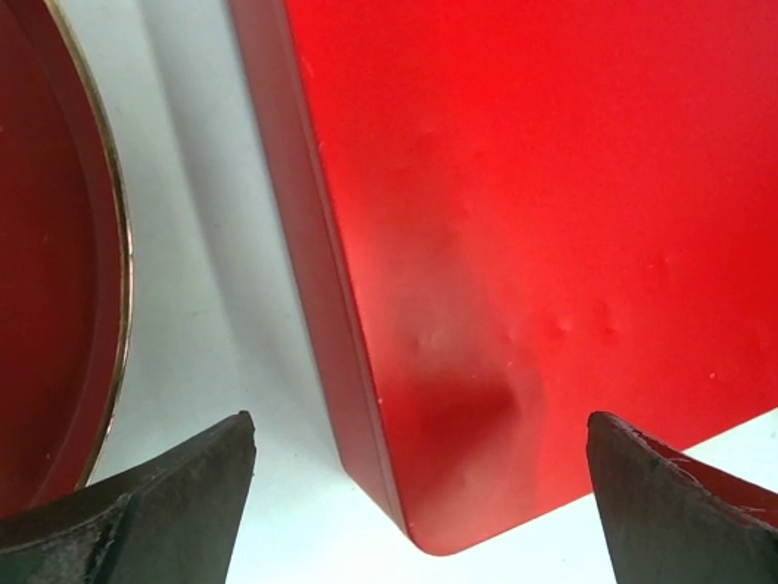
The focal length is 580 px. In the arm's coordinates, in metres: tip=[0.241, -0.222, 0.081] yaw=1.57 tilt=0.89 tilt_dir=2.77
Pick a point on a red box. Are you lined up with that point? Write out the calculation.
Red box: at (562, 210)
Spot straight below the gripper: (411, 424)
Offset right in the picture: about 0.047 m
Offset up in the picture: about 0.058 m
Picture right, in the arm's axes = (cos(yaw), sin(yaw)) = (cos(1.57), sin(1.57)) = (0.001, 1.000)
Picture up, in the arm's axes = (-sin(yaw), cos(yaw)) = (-1.000, 0.001)
Move = offset right * picture right + offset up * picture up = 0.047 * (0.001, 1.000) + 0.058 * (-1.000, 0.001) = (-0.058, 0.047) m
New position = tip + move = (0.241, -0.222) + (-0.058, 0.047) = (0.183, -0.175) m
Length of the move = sqrt((-0.058)^2 + 0.047^2) = 0.075 m
Lined up (within 0.02 m)? 0.075 >= 0.02, so no
